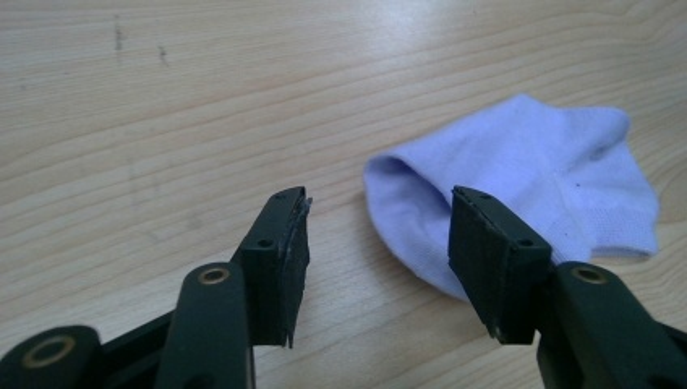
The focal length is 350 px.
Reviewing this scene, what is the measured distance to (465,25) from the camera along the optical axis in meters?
0.214

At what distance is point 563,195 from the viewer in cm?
14.4

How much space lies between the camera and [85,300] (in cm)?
12.2

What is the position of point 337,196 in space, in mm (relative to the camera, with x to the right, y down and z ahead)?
(-3, 1, 150)

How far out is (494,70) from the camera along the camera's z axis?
0.643 feet

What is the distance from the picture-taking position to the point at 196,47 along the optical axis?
18.6 centimetres

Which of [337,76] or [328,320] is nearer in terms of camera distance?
[328,320]

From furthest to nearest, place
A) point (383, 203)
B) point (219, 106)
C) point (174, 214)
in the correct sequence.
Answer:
point (219, 106)
point (174, 214)
point (383, 203)

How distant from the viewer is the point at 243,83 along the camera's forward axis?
0.579 ft

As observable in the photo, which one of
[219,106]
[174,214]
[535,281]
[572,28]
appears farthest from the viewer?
[572,28]

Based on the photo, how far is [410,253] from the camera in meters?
0.103

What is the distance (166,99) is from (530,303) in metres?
0.170

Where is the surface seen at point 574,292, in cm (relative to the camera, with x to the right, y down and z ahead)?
(4.0, 1.7, 6.1)

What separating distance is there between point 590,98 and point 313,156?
0.157 meters

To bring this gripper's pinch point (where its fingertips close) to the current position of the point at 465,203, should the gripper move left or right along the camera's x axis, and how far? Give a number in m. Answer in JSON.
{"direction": "right", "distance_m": 0.021}

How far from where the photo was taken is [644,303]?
137 mm

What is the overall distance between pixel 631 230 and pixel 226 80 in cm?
19.7

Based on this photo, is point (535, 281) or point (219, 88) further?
point (219, 88)

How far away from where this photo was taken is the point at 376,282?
134 mm

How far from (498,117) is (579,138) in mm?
42

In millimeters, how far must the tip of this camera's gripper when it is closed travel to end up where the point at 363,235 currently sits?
30

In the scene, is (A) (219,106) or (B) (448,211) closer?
(B) (448,211)

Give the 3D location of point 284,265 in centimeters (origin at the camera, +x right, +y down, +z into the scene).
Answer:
(-1.3, 1.5, 7.5)

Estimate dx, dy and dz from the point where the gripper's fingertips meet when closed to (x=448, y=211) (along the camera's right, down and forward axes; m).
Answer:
(0.027, -0.002, 0.011)

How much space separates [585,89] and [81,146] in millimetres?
255

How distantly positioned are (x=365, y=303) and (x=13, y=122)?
172 mm

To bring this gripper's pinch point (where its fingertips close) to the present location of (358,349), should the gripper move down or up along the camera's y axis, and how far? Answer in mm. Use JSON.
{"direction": "down", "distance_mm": 46}
